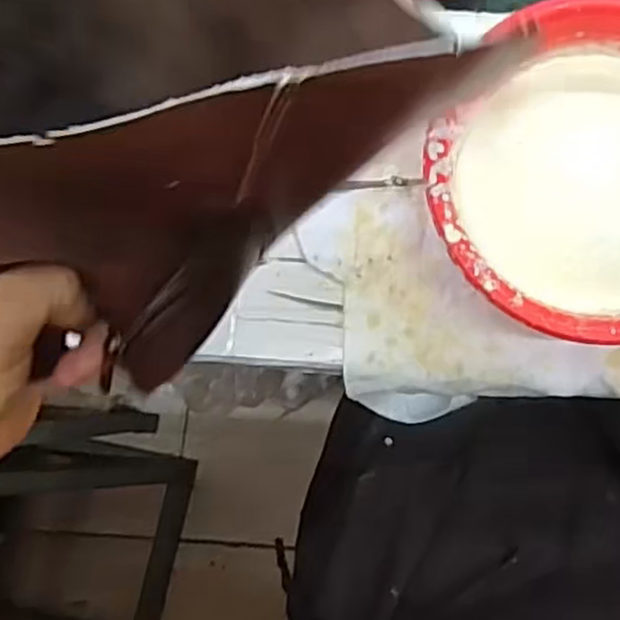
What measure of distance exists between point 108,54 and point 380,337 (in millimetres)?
248

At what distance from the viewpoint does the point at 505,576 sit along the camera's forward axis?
439 millimetres

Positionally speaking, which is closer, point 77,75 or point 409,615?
point 77,75

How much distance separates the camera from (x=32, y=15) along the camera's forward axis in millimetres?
222

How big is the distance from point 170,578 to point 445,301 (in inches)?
37.70

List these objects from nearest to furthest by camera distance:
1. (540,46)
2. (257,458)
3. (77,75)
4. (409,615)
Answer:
(77,75), (540,46), (409,615), (257,458)

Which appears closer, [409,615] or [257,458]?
[409,615]

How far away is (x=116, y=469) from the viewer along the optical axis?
4.199 feet

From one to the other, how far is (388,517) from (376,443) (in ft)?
0.171

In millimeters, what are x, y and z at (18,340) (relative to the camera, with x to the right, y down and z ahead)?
(-98, 9, 276)

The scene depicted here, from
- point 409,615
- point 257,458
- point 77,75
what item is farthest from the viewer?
point 257,458

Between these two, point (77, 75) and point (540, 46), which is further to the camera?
point (540, 46)

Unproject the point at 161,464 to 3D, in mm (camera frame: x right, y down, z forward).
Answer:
(-225, 247, 1258)

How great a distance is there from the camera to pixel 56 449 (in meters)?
1.278

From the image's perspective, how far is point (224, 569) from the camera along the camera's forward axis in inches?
48.07

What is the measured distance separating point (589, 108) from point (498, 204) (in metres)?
0.080

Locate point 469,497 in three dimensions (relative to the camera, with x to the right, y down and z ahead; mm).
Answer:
(113, 127, 474)

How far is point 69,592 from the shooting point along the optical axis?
128.4 centimetres

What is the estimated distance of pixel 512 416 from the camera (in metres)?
0.493

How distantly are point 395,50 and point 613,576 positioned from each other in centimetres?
36.4

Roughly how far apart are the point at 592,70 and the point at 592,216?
0.089m

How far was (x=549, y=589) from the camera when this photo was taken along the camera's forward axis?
426 millimetres

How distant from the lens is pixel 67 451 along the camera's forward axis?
1.279m
